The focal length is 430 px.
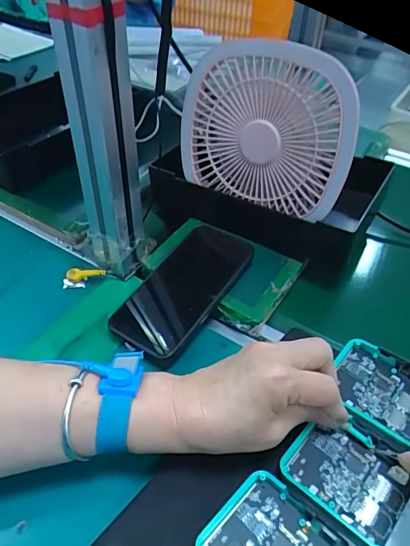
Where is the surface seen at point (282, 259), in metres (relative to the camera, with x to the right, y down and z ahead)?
(0.085, -0.015, 0.478)

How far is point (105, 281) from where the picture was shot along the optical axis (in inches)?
18.08

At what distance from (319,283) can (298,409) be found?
204mm

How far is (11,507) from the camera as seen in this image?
31.4 cm

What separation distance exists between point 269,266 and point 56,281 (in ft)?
0.753

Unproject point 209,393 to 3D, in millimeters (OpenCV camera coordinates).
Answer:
(3, 84, 302)

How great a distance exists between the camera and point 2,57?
33.32 inches

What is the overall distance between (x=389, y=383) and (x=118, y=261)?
0.283 m

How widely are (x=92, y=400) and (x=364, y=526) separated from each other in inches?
7.99

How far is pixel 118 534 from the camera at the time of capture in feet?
0.961

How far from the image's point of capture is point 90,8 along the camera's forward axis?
293 mm

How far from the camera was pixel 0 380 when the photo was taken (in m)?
0.286

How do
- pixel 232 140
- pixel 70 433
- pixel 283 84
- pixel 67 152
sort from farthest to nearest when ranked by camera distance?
pixel 67 152, pixel 232 140, pixel 283 84, pixel 70 433

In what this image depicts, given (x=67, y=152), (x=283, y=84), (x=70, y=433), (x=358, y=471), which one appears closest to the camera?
(x=70, y=433)

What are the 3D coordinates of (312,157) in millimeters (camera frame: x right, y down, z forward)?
(108, -116, 433)

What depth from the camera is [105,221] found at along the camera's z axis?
1.386 ft

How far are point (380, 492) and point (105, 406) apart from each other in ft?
0.674

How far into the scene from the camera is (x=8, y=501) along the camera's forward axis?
0.316 m

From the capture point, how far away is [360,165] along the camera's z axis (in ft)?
1.754

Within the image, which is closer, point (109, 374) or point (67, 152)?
point (109, 374)

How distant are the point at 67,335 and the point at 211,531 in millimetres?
224

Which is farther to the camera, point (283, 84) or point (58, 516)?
point (283, 84)

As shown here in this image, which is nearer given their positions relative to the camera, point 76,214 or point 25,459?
point 25,459
